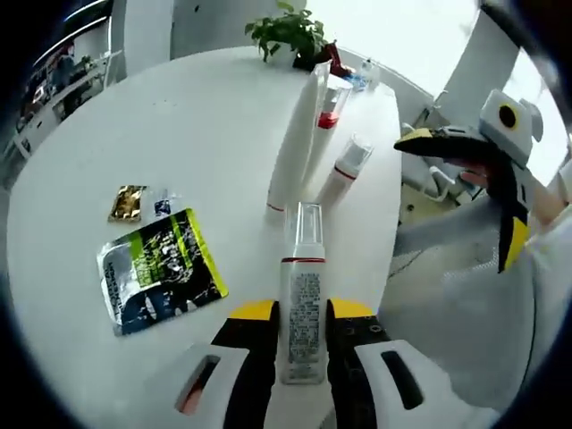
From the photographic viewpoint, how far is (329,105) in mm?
161

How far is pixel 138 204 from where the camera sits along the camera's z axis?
8.03 inches

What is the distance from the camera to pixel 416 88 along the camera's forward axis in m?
1.395

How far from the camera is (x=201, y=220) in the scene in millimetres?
220

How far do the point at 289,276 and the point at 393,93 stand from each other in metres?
1.625

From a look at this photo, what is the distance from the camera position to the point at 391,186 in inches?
13.96

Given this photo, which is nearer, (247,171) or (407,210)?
(247,171)

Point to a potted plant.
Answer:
[288, 32]

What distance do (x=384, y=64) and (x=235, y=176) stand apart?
230.8 cm

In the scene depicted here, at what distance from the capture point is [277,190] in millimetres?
192

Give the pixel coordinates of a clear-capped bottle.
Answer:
(304, 295)

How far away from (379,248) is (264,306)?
22.2cm

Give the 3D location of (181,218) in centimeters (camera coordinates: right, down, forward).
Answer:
(-13.7, 0.5, 21.3)

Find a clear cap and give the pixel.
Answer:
(356, 152)

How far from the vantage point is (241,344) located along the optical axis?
62 millimetres

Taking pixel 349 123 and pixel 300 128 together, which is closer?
pixel 300 128

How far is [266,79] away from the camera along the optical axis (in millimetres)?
534

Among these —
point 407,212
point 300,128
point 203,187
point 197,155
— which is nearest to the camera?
point 300,128

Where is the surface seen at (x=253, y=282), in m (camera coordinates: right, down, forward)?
(-0.040, 0.075, 0.197)

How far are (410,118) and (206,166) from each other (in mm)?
2345
